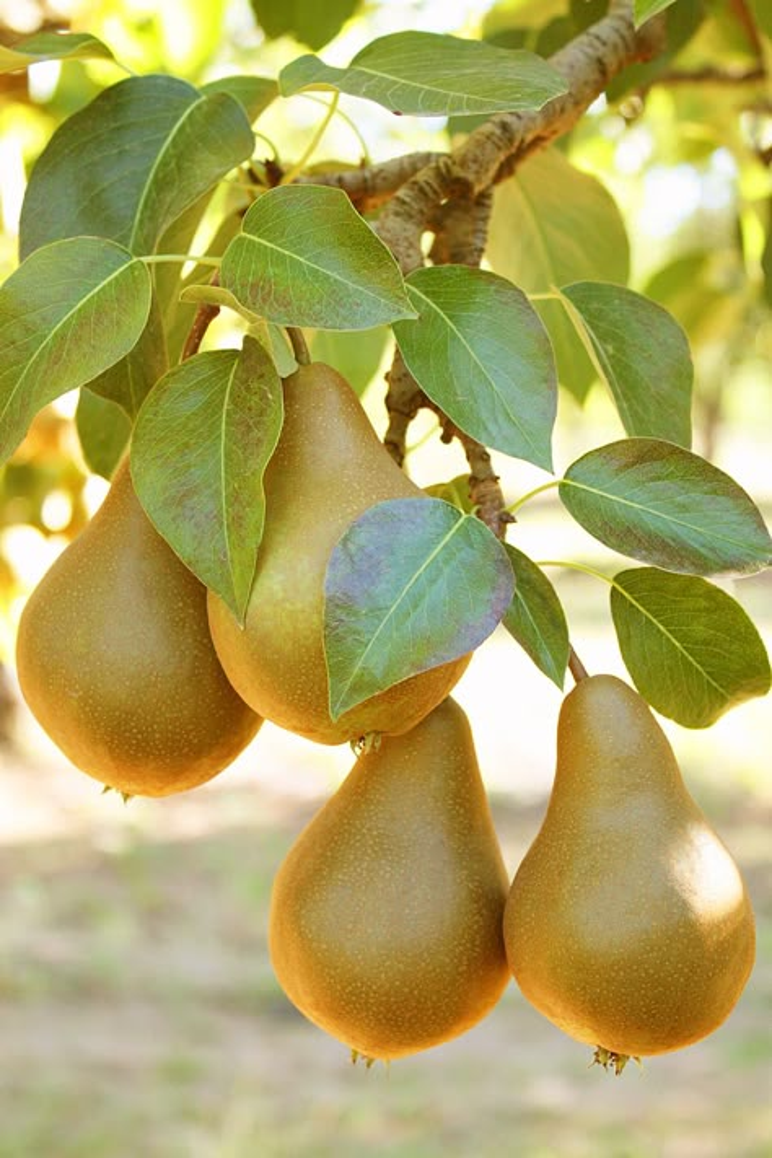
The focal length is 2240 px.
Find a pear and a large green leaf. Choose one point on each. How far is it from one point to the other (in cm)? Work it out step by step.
Pear: at (626, 891), depth ≈ 60.8 cm
Large green leaf: at (210, 461), depth ≈ 57.5 cm
Difference across the image ≈ 15.9 cm
Depth difference = 60.8 - 57.5 = 3.3 cm
Total distance = √(difference across the image² + depth difference²) = √(15.9² + 3.3²) = 16.2 cm
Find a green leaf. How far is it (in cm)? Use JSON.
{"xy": [432, 75], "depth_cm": 62.1}
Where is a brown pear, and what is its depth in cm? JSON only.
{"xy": [297, 565], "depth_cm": 56.0}
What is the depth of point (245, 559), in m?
0.557
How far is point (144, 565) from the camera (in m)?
0.621
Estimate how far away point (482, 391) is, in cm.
59.3
